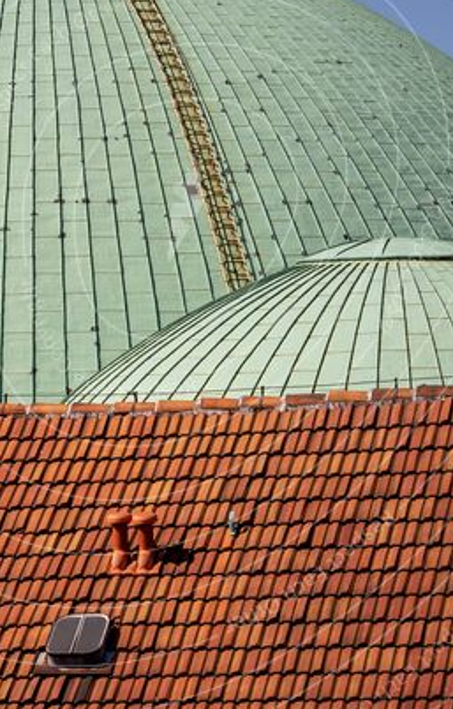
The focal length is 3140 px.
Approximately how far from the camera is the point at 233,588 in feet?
98.0

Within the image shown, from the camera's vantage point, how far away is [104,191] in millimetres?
48800

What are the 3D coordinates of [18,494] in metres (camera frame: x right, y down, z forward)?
(-2.07, 1.40, 31.34)

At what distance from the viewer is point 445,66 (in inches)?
2274

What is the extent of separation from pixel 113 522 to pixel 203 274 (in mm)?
17724

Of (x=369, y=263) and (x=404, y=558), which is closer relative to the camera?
(x=404, y=558)

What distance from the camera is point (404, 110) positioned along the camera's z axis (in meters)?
53.7

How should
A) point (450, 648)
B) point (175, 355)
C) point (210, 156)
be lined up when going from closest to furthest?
point (450, 648)
point (175, 355)
point (210, 156)

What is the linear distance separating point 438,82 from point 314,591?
2747cm

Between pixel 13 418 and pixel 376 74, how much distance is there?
2339 centimetres

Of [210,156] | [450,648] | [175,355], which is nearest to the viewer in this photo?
[450,648]

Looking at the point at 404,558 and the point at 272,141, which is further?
the point at 272,141

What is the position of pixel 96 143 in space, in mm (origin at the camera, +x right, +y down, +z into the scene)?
(-2064, -3333, 49618)

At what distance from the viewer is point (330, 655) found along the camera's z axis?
29.1 meters

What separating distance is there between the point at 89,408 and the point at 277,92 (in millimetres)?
20191

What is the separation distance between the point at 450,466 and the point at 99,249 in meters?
18.1

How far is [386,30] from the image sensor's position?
5749 cm

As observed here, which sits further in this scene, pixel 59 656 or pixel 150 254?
pixel 150 254

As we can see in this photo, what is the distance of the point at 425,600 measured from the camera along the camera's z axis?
2926 centimetres

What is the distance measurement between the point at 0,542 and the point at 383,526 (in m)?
3.82

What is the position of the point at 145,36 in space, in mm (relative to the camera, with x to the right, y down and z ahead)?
(-1357, -5326, 52444)

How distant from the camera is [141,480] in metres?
31.3

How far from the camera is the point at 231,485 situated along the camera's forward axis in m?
30.9
